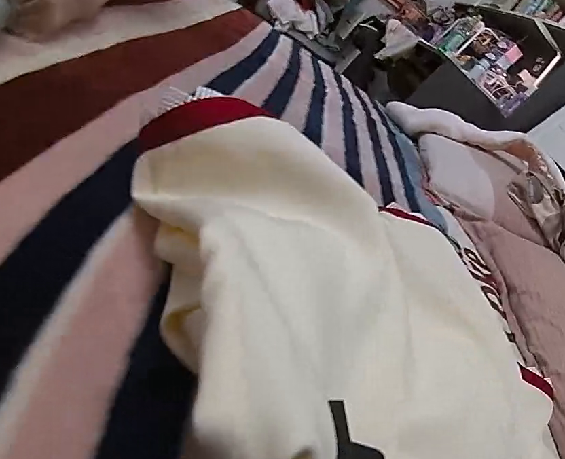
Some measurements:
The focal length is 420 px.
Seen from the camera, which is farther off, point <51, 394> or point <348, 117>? Point <348, 117>.
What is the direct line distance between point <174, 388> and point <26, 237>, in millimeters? 99 mm.
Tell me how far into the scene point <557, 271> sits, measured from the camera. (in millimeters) 657 mm.
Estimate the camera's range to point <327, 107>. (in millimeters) 757 mm.
